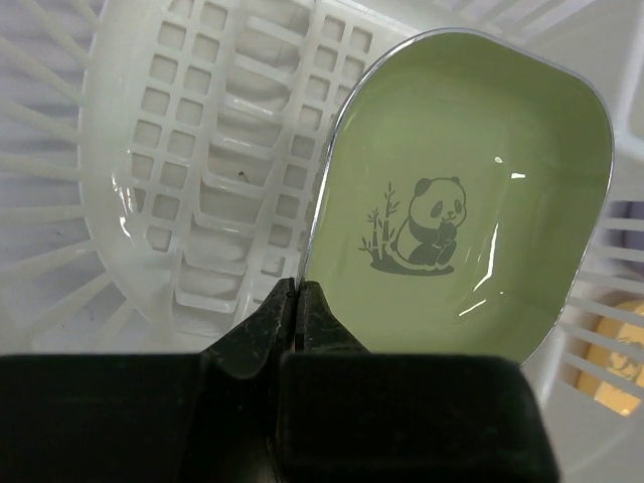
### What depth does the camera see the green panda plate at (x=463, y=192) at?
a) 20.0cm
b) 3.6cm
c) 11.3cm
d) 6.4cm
a)

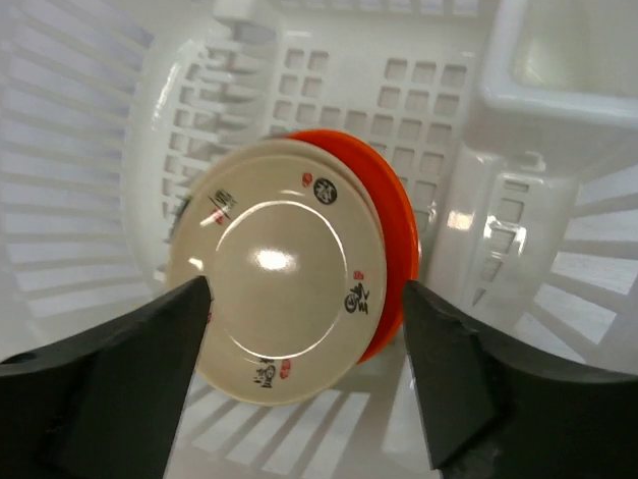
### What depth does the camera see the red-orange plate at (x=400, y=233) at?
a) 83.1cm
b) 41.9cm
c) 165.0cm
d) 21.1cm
d)

